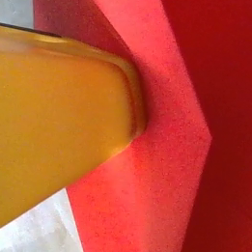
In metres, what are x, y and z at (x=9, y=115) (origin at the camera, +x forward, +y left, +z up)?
(0.058, 0.017, 0.001)

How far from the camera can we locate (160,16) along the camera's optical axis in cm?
7.3

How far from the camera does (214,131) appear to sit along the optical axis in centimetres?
6.8

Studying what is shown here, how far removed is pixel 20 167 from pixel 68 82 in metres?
0.015

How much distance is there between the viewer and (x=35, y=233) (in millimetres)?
175

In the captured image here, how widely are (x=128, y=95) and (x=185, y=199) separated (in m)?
0.025

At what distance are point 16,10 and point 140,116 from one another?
8.5 centimetres

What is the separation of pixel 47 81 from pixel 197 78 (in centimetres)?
2.6

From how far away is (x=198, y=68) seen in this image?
68 millimetres

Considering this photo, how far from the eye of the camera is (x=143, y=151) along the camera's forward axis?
0.084 metres

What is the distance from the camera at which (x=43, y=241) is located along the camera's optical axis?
168mm

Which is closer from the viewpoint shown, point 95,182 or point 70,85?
point 70,85

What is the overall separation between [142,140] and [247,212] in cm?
2.8

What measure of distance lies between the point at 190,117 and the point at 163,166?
0.045ft

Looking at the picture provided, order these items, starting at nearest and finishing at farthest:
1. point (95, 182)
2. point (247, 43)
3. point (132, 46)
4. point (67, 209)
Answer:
1. point (247, 43)
2. point (132, 46)
3. point (95, 182)
4. point (67, 209)

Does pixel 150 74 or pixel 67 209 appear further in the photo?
pixel 67 209

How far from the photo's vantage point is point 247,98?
2.43 inches

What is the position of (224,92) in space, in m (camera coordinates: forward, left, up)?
(0.065, -0.017, 0.006)

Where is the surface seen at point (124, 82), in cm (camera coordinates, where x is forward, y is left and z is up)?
(6.8, 0.0, 0.7)

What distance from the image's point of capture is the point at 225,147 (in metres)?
0.067

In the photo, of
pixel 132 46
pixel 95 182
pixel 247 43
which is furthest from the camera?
pixel 95 182

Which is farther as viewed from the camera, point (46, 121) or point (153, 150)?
point (153, 150)

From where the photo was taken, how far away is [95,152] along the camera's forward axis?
0.214 feet
